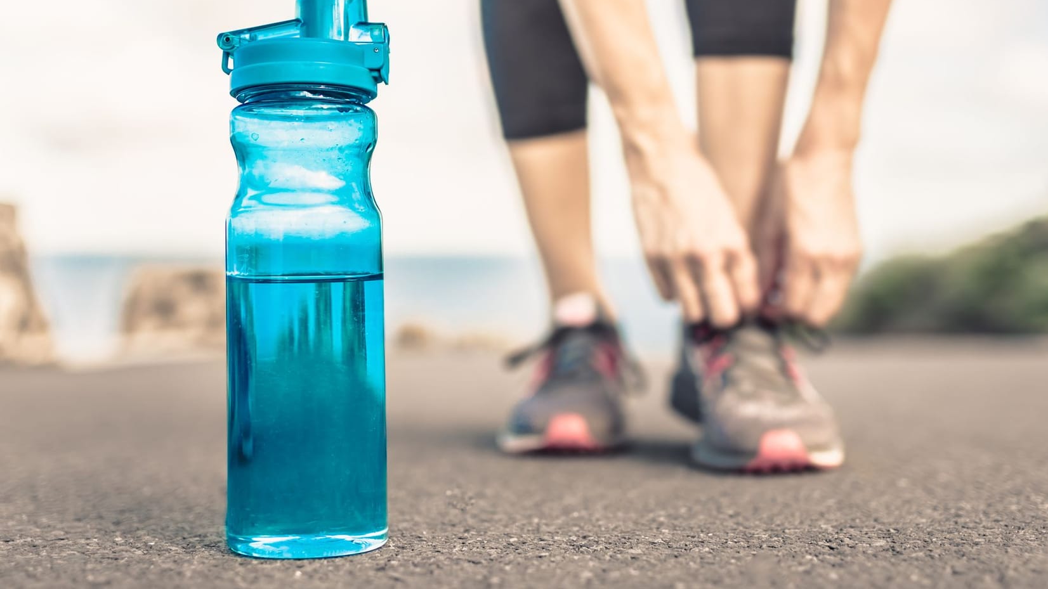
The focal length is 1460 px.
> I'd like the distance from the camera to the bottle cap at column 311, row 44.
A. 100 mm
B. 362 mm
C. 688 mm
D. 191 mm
C. 688 mm
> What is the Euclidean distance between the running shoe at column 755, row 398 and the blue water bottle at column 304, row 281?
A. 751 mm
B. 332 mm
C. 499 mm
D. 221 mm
B. 332 mm
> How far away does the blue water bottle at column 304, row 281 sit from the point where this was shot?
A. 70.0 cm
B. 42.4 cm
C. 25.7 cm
A. 70.0 cm
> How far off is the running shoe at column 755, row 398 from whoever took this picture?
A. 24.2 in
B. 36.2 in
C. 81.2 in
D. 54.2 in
B. 36.2 in
